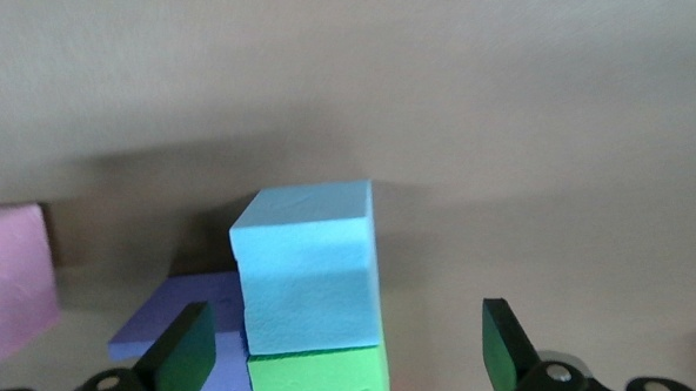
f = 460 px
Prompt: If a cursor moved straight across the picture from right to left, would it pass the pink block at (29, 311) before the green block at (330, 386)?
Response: no

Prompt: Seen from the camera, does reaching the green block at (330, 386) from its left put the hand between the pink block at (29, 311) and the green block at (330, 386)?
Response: yes

